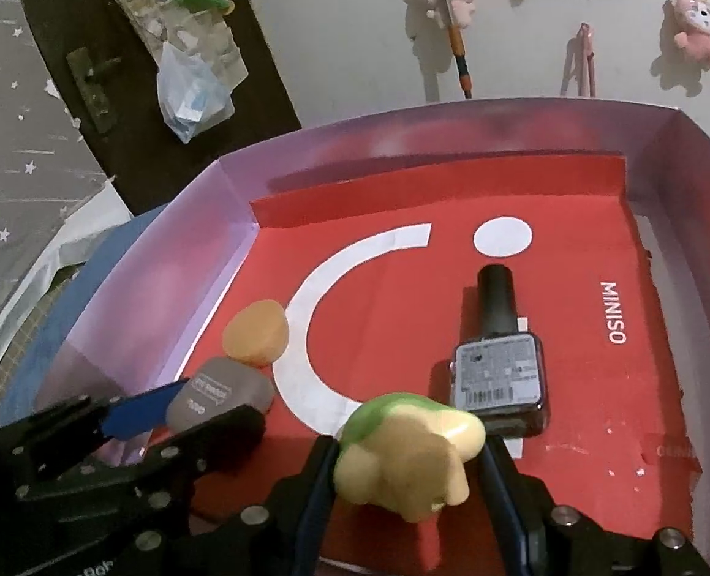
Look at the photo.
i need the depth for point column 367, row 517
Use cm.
11.6 cm
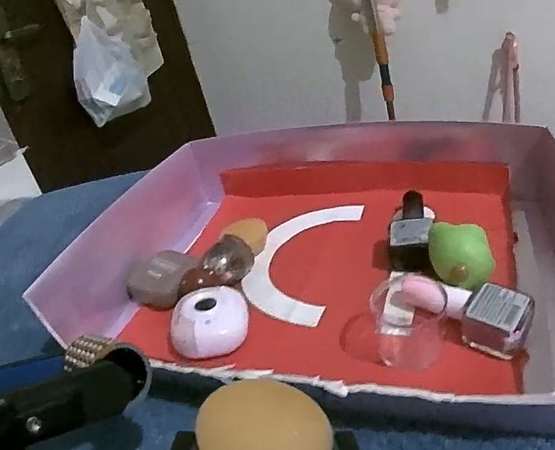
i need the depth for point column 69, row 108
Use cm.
102.4 cm
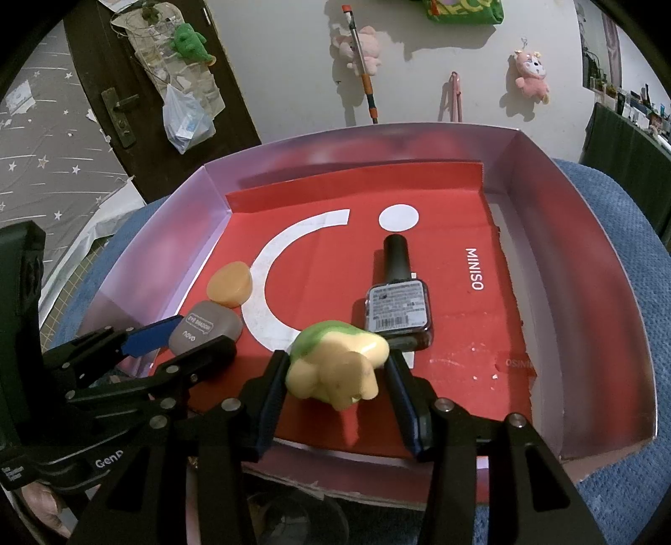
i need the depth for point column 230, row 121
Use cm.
100.5 cm
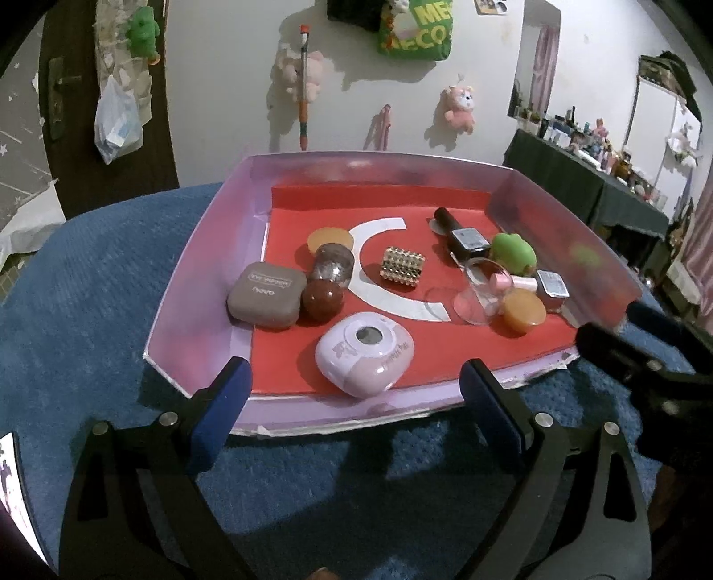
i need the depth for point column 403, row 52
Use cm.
82.1 cm
